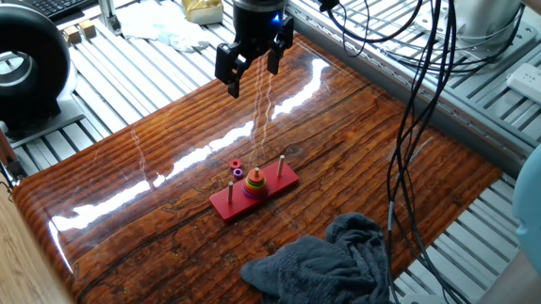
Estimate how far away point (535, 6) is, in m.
0.359
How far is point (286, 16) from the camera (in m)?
0.691
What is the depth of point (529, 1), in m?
0.362
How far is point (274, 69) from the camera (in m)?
0.752
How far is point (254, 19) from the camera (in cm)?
61.0
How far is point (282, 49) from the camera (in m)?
0.721
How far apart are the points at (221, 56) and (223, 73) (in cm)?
2.8
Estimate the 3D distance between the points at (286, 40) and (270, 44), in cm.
5.4
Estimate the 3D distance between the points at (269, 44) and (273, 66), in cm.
7.4
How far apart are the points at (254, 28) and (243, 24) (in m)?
0.017
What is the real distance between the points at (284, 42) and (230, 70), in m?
0.127
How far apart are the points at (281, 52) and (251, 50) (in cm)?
8.0
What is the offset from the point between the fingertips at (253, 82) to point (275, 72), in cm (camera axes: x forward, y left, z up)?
1.0, -3.9, 1.8
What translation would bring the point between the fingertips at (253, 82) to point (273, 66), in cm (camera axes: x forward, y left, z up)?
0.5, -3.6, 2.8
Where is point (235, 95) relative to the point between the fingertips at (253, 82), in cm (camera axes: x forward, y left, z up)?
-2.7, 3.0, -2.7
